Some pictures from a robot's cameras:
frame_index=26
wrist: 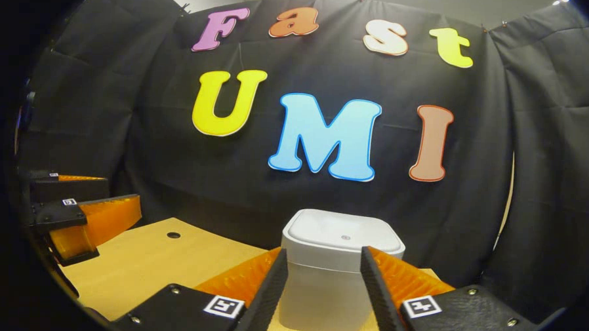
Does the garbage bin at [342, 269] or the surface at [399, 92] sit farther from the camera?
The surface at [399, 92]
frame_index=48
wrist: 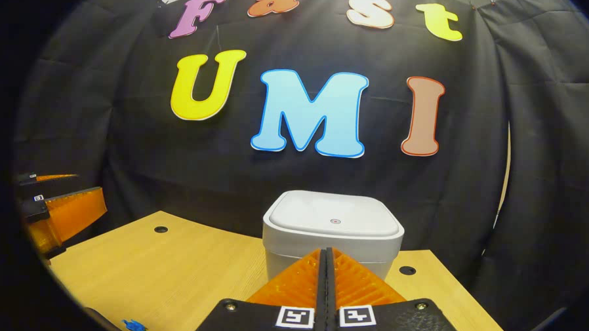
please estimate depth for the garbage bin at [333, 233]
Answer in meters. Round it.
About 0.25 m
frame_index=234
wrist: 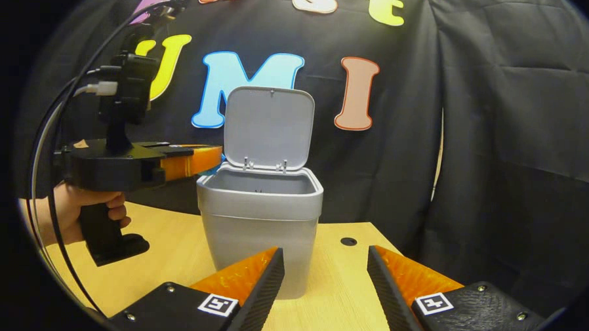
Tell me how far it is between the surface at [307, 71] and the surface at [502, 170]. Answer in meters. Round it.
About 0.76 m
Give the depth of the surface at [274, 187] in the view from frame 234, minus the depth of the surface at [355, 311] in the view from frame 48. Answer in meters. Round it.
0.43 m
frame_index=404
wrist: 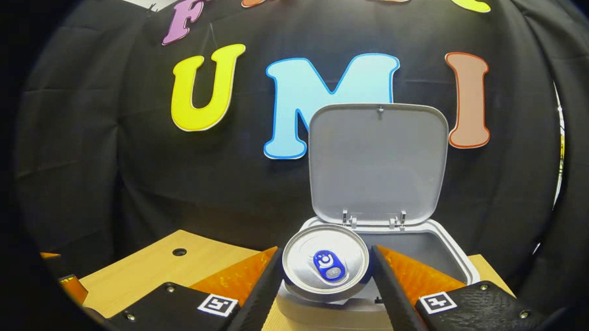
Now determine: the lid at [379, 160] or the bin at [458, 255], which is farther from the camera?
The lid
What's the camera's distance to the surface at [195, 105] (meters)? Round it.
About 0.57 m
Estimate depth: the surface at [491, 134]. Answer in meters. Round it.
About 0.38 m
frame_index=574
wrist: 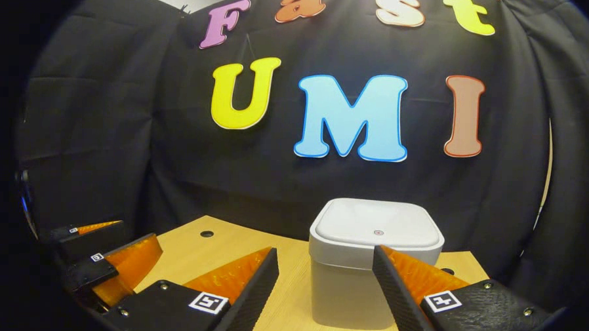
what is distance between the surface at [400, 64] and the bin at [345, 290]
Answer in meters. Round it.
About 0.68 m
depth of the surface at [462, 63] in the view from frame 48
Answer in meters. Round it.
About 0.50 m
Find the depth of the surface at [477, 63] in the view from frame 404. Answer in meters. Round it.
About 0.33 m
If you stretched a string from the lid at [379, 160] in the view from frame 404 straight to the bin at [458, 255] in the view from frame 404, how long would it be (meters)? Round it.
About 0.17 m
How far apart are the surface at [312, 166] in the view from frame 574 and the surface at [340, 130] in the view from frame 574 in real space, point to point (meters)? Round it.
About 0.16 m
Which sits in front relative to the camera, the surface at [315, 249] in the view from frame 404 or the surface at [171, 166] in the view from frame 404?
The surface at [315, 249] in the view from frame 404
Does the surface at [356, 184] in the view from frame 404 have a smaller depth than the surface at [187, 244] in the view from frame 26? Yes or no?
Yes
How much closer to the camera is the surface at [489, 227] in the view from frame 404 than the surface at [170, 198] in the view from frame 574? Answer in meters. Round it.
0.47 m
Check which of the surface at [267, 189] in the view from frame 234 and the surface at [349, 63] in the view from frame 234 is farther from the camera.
The surface at [349, 63] in the view from frame 234
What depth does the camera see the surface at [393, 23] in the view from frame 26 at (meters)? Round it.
About 0.62 m
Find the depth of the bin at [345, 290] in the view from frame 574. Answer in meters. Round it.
About 0.25 m
